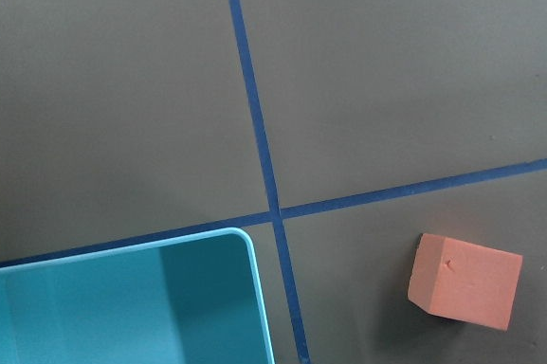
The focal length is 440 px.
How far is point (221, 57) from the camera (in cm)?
40.1
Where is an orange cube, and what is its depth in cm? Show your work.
Position in the image: (462, 281)
Edge pixels: (455, 318), (472, 243)
Apparent span = √((472 − 455)² + (318 − 243)²) = 77 px
True span ≈ 6.0 cm
Depth = focal length × true span ÷ apparent span = 440 × 6.0 ÷ 77 = 34.3 cm
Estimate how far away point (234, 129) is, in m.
0.40
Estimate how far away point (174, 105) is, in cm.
40.0
